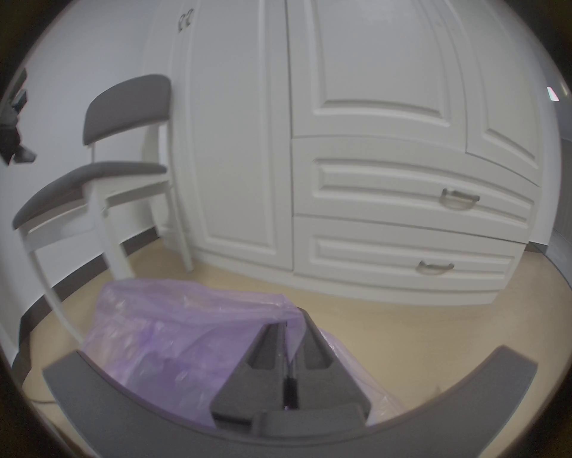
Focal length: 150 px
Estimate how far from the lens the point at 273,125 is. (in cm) The camera is 31.7 cm from the point at 273,125.
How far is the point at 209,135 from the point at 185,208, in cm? Just about 30.4 cm.
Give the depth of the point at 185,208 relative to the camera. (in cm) Close to 54.2 cm.
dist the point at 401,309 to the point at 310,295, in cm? roughly 29.5 cm
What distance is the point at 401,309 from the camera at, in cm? Close to 37.4 cm.
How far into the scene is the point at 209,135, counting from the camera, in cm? Depth: 38.1 cm.
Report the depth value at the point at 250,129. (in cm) 33.9 cm.
